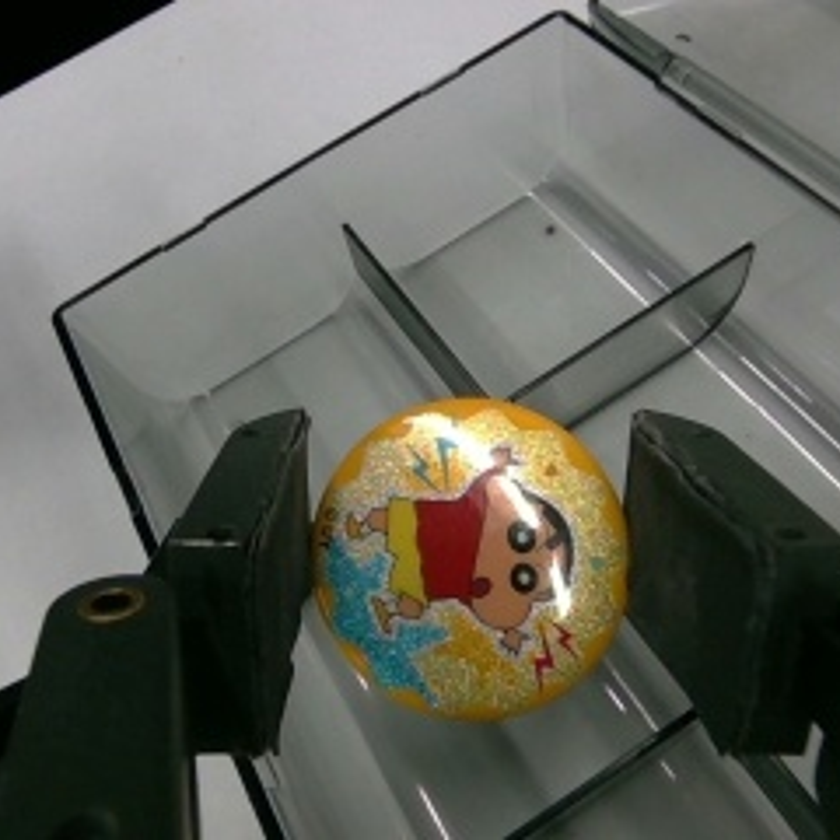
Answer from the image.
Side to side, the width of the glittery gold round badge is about 3.6 centimetres.
